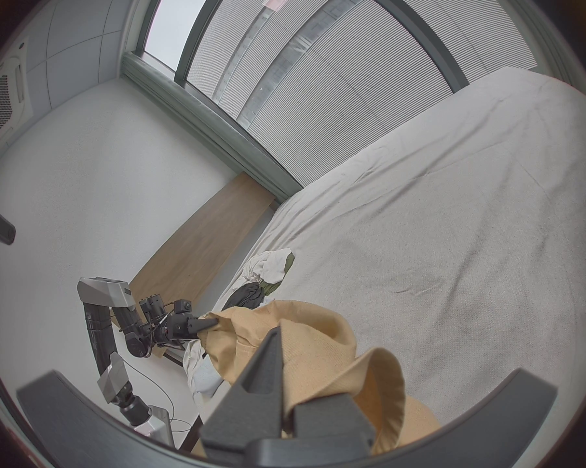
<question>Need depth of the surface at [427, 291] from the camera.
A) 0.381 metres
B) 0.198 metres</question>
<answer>B)</answer>
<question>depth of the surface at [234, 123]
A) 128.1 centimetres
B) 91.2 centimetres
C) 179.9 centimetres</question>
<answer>A)</answer>
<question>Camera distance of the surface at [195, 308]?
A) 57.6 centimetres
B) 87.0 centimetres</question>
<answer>B)</answer>
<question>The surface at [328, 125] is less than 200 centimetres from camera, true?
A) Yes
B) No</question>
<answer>A)</answer>
